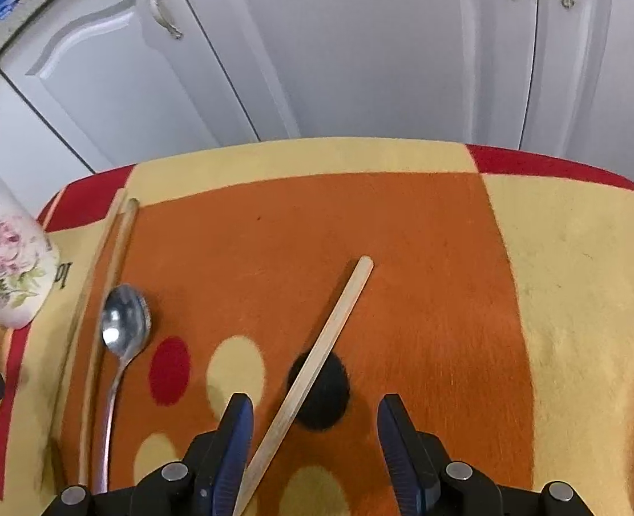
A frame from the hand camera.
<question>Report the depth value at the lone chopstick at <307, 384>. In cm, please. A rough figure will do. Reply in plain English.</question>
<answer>The distance from the camera to the lone chopstick at <307, 384> is 14 centimeters.</answer>
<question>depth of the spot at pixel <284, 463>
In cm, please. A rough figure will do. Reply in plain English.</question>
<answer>The z-distance from the camera to the spot at pixel <284, 463> is 12 centimeters.</answer>
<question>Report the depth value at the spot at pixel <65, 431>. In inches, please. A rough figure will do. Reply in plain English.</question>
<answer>The spot at pixel <65, 431> lies at roughly 6 inches from the camera.</answer>
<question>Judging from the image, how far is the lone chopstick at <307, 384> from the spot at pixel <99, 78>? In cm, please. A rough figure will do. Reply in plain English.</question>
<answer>The distance separating the lone chopstick at <307, 384> and the spot at pixel <99, 78> is roughly 64 centimeters.</answer>
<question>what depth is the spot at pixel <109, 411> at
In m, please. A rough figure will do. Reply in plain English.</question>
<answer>Looking through the camera, the spot at pixel <109, 411> is about 0.15 meters away.</answer>
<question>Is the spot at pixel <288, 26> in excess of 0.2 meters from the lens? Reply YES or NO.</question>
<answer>YES</answer>
